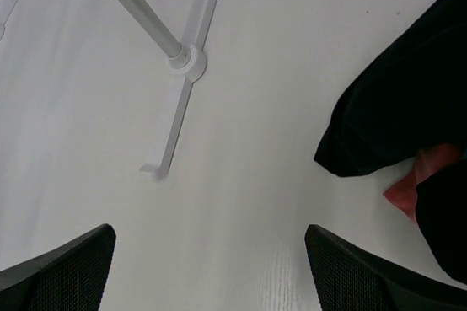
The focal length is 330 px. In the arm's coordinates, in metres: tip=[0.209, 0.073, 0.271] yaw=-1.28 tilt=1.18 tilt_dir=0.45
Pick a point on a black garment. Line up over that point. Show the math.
Black garment: pixel (413, 102)
Going straight down, the gripper lands at: (296, 252)
Offset right in the image ≈ 0.117 m
Offset up in the image ≈ 0.106 m
Image right, in the arm's axes = (cos(yaw), sin(yaw)) = (cos(-1.28), sin(-1.28)) = (0.287, -0.958)
Image up, in the arm's axes = (-sin(yaw), cos(yaw)) = (0.958, 0.287)
Move = offset right × image right + offset up × image up = 0.117 × (0.287, -0.958) + 0.106 × (0.958, 0.287) = (0.135, -0.082) m
New position = tip + move = (0.209, 0.073) + (0.135, -0.082) = (0.344, -0.009) m
Length of the move = √(0.135² + (-0.082)²) = 0.158 m
Lined up before moving (within 0.02 m)? 0.158 ≥ 0.02, so no
